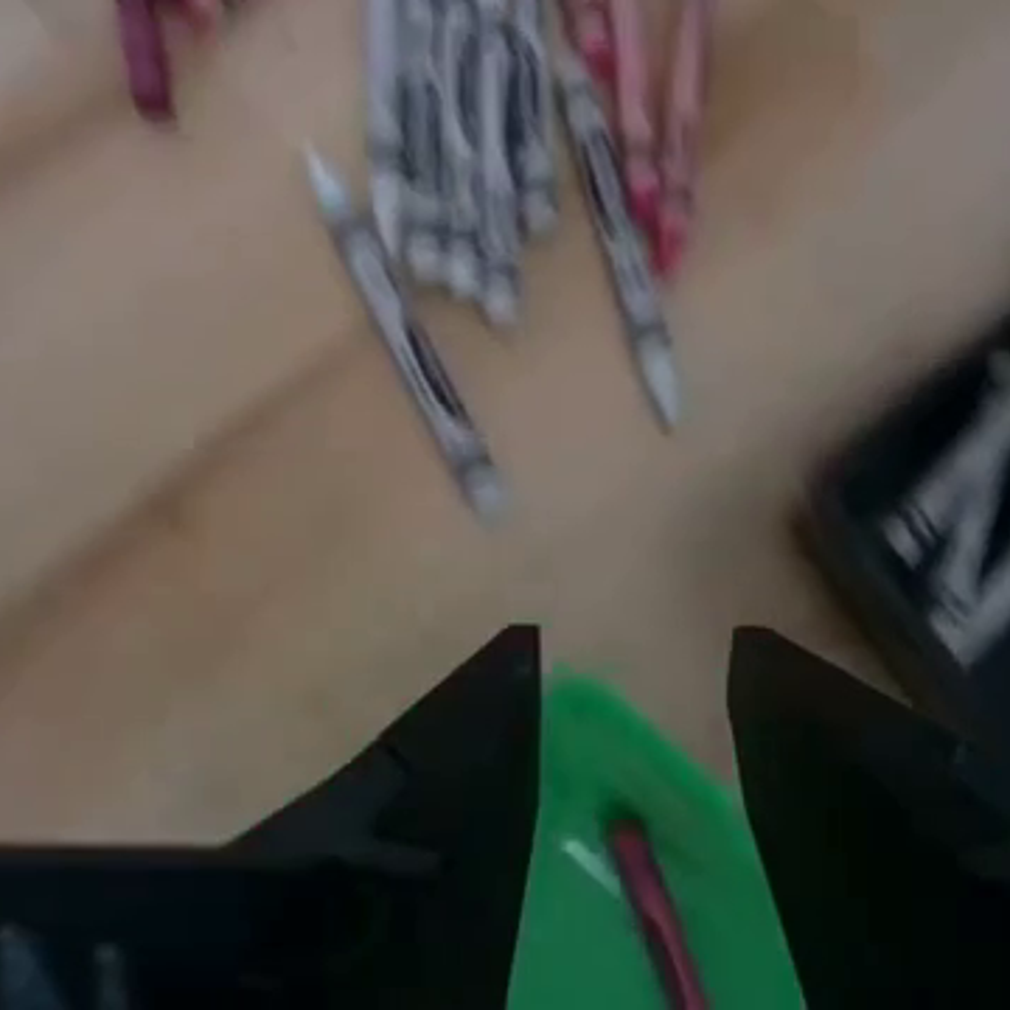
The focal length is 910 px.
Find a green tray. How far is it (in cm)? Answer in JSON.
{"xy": [587, 949], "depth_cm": 20.5}
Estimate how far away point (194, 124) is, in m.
0.208
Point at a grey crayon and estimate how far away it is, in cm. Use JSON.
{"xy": [357, 239], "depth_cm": 20.8}
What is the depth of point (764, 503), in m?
0.224
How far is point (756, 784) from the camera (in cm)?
9.5
